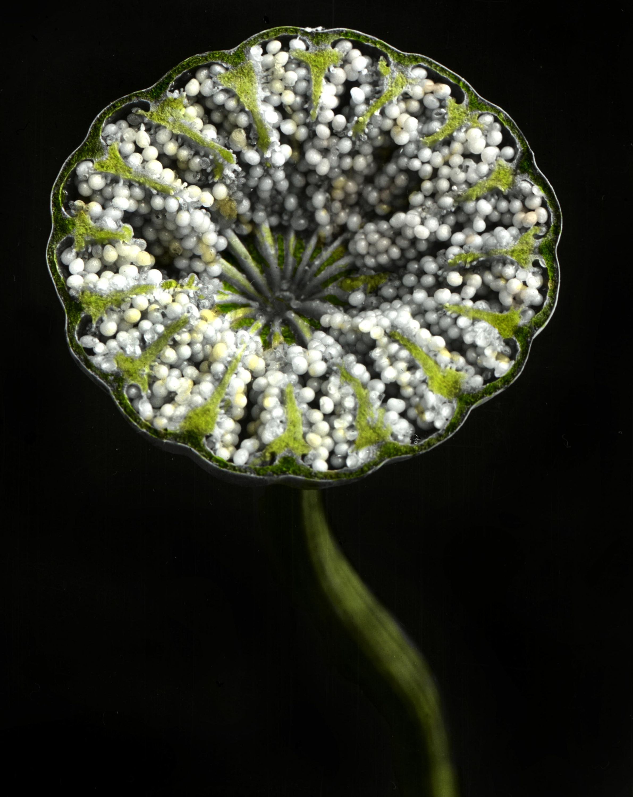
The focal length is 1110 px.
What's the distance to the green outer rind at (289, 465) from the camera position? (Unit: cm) That's 5.4 centimetres.
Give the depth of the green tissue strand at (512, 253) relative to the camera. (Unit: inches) Estimated at 2.2 inches.
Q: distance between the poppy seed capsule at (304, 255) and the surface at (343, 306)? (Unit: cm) Estimated: 0.3 centimetres.
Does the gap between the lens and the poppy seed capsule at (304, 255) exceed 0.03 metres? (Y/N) Y
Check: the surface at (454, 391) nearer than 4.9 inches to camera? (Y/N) Y
